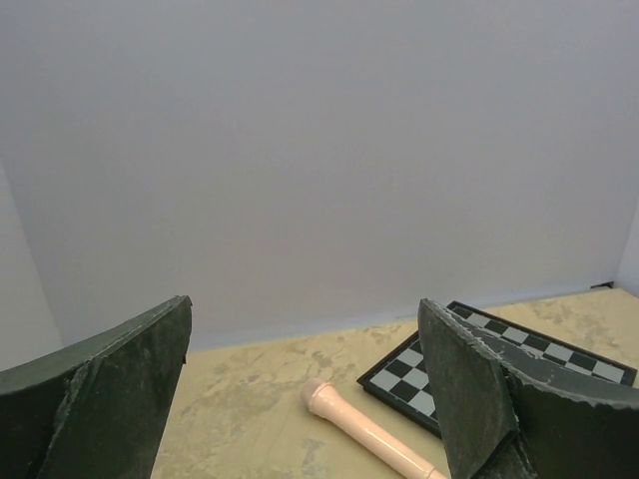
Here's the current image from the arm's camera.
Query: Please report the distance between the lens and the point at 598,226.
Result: It's 846 mm away.
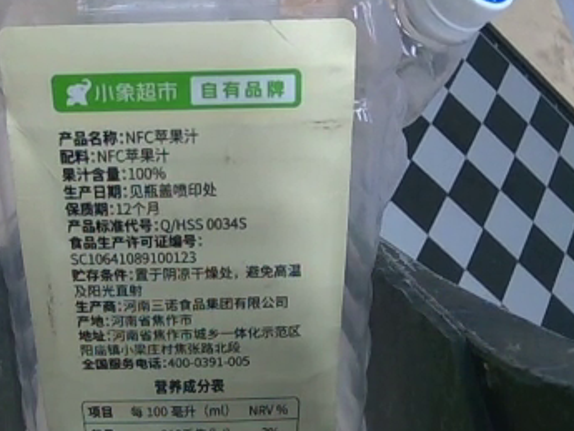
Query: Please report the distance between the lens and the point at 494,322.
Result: It's 95 mm away.
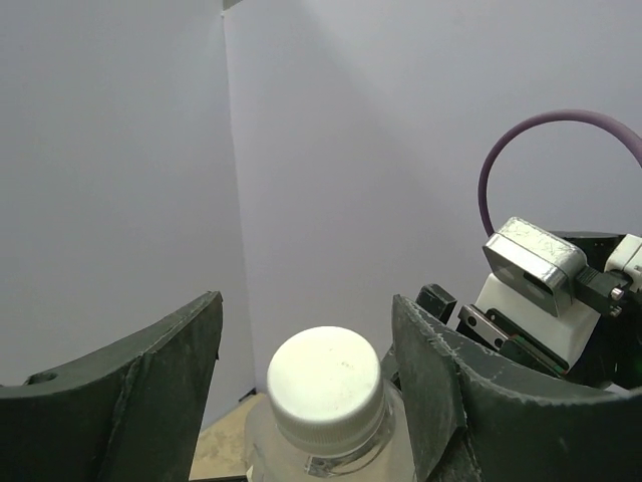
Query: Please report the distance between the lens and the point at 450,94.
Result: It's 660 mm away.
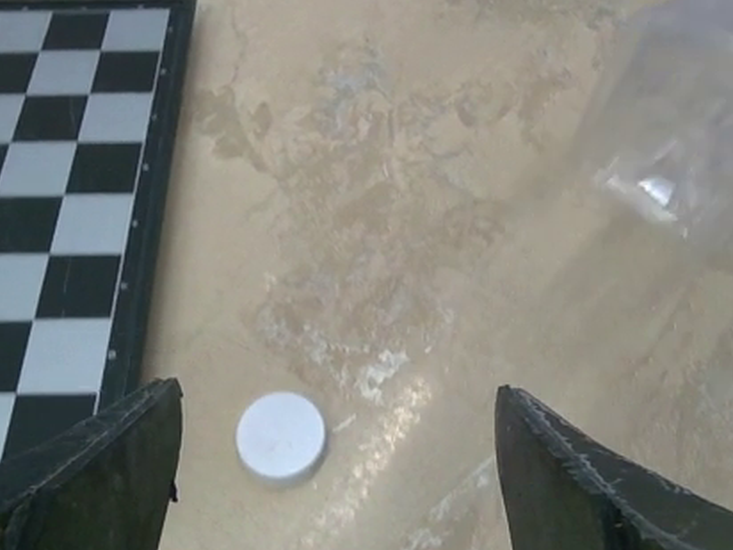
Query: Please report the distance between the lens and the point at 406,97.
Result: It's 416 mm away.
